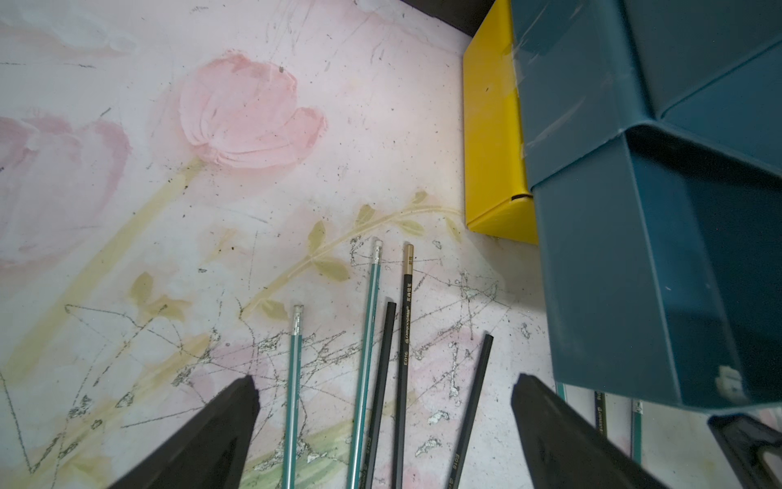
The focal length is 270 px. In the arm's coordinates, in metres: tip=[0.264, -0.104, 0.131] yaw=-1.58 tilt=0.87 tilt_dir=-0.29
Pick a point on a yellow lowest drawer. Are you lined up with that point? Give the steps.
Yellow lowest drawer: pixel (498, 196)
Going straight down, the gripper lands at: (336, 370)
Gap right in the picture ≈ 0.112 m
Gap up in the picture ≈ 0.118 m
Picture right, in the arm's axes = (cos(yaw), sin(yaw)) = (cos(-1.58), sin(-1.58)) = (-0.009, -1.000)
Picture up, in the arm's axes = (-sin(yaw), cos(yaw)) = (1.000, -0.009)
Move = gap right · picture right + gap up · picture up = 0.112 · (-0.009, -1.000) + 0.118 · (1.000, -0.009) = (0.117, -0.113) m
New position = tip + move = (0.264, -0.104) + (0.117, -0.113) = (0.381, -0.217) m
Length of the move = √(0.117² + (-0.113)²) = 0.163 m
Lined up (within 0.02 m)? 0.163 ≥ 0.02, so no
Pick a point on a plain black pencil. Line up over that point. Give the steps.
Plain black pencil: pixel (397, 462)
Going straight down, the gripper lands at: (336, 370)
Gap right in the picture ≈ 0.045 m
Gap up in the picture ≈ -0.056 m
Picture right, in the arm's axes = (cos(yaw), sin(yaw)) = (cos(-1.58), sin(-1.58)) = (-0.009, -1.000)
Picture up, in the arm's axes = (-sin(yaw), cos(yaw)) = (1.000, -0.009)
Move = gap right · picture right + gap up · picture up = 0.045 · (-0.009, -1.000) + (-0.056) · (1.000, -0.009) = (-0.056, -0.044) m
New position = tip + move = (0.264, -0.104) + (-0.056, -0.044) = (0.208, -0.148) m
Length of the move = √((-0.056)² + (-0.044)²) = 0.071 m
Already lined up (within 0.02 m)? 0.071 ≥ 0.02, so no
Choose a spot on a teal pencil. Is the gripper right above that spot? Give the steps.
Teal pencil: pixel (354, 469)
Going straight down, the gripper lands at: (336, 370)
Gap right in the picture ≈ 0.015 m
Gap up in the picture ≈ -0.057 m
Picture right, in the arm's axes = (cos(yaw), sin(yaw)) = (cos(-1.58), sin(-1.58)) = (-0.009, -1.000)
Picture up, in the arm's axes = (-sin(yaw), cos(yaw)) = (1.000, -0.009)
Move = gap right · picture right + gap up · picture up = 0.015 · (-0.009, -1.000) + (-0.057) · (1.000, -0.009) = (-0.057, -0.014) m
New position = tip + move = (0.264, -0.104) + (-0.057, -0.014) = (0.207, -0.118) m
Length of the move = √((-0.057)² + (-0.014)²) = 0.059 m
Lined up (within 0.02 m)? 0.059 ≥ 0.02, so no
